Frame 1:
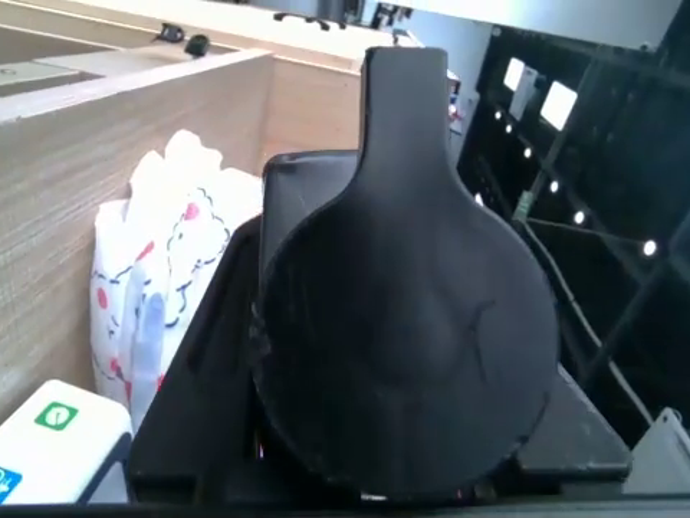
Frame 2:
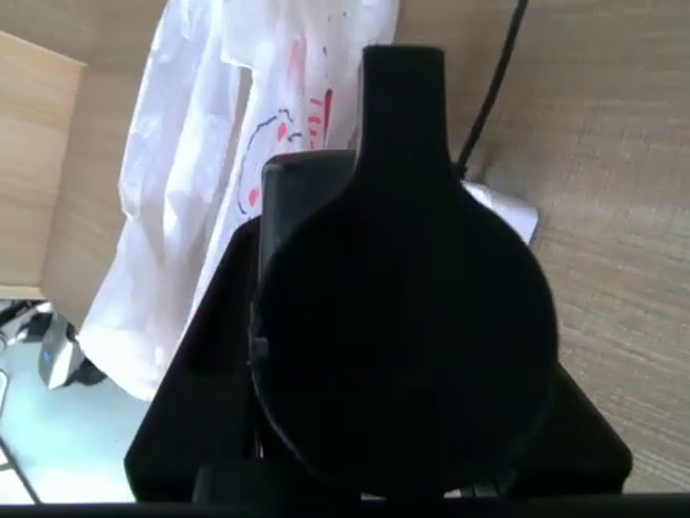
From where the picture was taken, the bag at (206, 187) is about thirty-seven centimetres away.
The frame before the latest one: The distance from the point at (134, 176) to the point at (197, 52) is twenty-seven centimetres.
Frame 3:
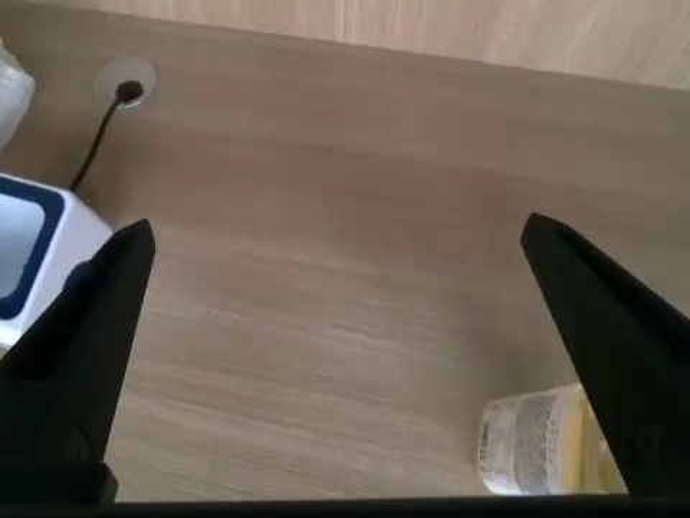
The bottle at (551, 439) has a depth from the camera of twenty-one centimetres.
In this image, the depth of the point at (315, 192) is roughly thirty-nine centimetres.
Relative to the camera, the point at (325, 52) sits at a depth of forty-four centimetres.
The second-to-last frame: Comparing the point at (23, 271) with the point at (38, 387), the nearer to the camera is the point at (23, 271).
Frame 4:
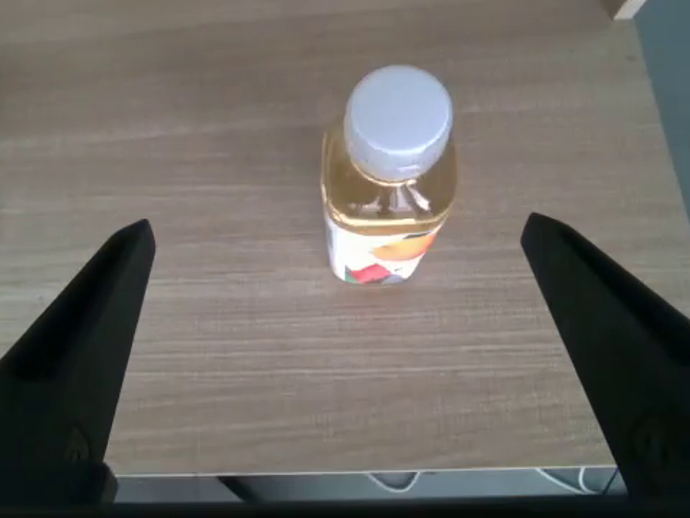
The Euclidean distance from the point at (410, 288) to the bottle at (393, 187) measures sixteen centimetres.
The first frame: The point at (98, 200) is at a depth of twenty-eight centimetres.
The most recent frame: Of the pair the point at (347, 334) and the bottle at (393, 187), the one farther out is the point at (347, 334).
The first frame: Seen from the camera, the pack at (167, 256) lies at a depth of twenty-nine centimetres.
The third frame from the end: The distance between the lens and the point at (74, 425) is two hundred eight centimetres.
